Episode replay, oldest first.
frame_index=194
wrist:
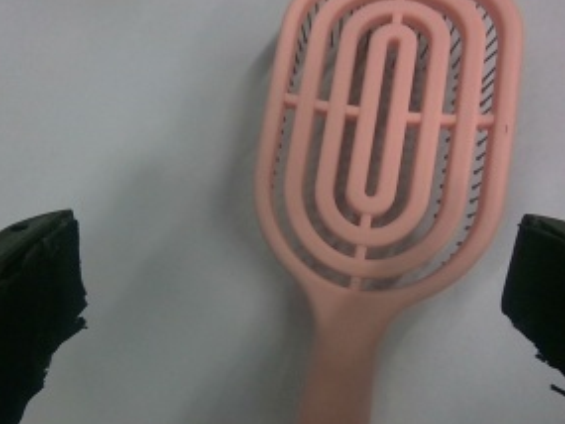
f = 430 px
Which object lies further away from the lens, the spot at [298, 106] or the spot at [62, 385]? The spot at [62, 385] lies farther out.
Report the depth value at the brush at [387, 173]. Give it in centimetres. Estimated at 13.2 cm.
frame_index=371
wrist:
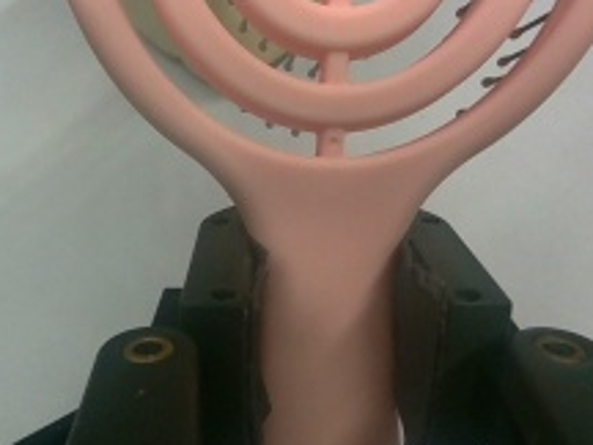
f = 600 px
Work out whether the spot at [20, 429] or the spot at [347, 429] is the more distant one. That's the spot at [20, 429].
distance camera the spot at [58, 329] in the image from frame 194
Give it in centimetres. That's 7.6 cm.
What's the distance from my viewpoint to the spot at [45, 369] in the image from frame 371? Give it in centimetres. Depth: 20.0 cm.
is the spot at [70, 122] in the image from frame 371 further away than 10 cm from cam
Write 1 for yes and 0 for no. 1
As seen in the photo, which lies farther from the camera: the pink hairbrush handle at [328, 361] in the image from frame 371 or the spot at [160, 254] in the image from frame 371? The more distant is the spot at [160, 254] in the image from frame 371.
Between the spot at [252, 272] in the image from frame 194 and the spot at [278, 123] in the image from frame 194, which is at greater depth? I think the spot at [252, 272] in the image from frame 194.
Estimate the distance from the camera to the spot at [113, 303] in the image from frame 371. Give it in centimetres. Close to 21.0 cm.
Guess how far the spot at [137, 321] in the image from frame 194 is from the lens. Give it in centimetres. It's 16.9 cm away.
